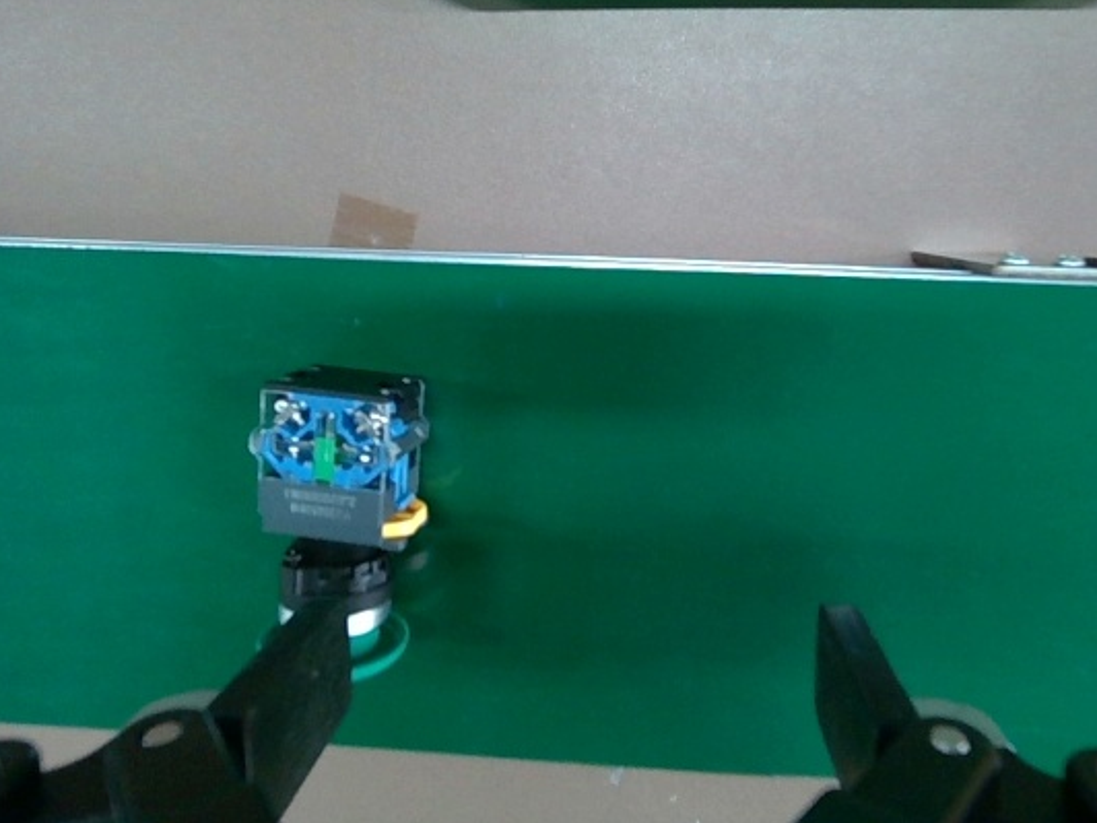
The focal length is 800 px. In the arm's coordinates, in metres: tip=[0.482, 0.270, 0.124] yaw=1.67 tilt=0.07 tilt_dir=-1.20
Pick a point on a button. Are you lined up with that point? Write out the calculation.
Button: at (341, 487)
Where the gripper would land: (616, 520)
Gap right in the image ≈ -0.067 m
Gap up in the image ≈ 0.018 m
Image right, in the arm's axes = (cos(yaw), sin(yaw)) = (cos(1.67), sin(1.67)) = (-0.099, 0.995)
Image up, in the arm's axes = (-sin(yaw), cos(yaw)) = (-0.995, -0.099)
Move = gap right × image right + gap up × image up = -0.067 × (-0.099, 0.995) + 0.018 × (-0.995, -0.099) = (-0.011, -0.068) m
Goal = tip + move = (0.482, 0.270) + (-0.011, -0.068) = (0.471, 0.202) m
Distance to move = √((-0.011)² + (-0.068)²) = 0.069 m
Lined up (within 0.02 m)? 0.069 ≥ 0.02, so no
